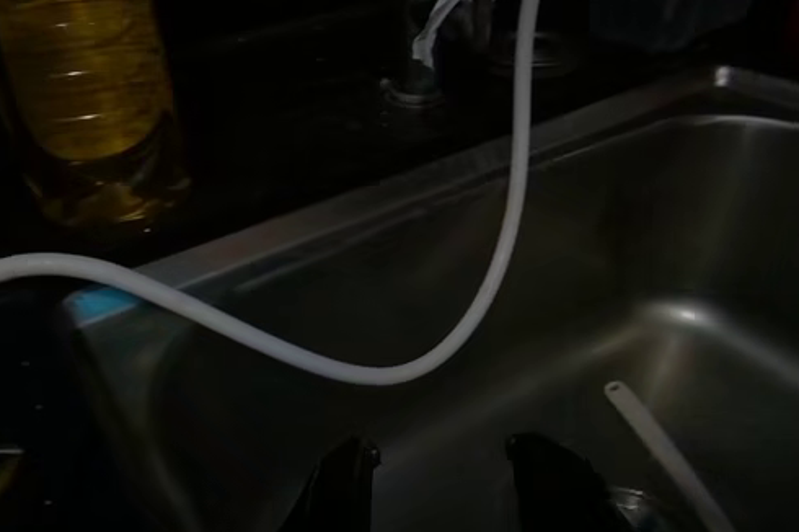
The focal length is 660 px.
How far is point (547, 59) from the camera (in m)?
0.451
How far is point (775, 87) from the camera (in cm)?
48.7
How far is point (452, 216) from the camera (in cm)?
41.0
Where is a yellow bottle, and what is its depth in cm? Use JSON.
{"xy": [85, 95], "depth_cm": 31.2}
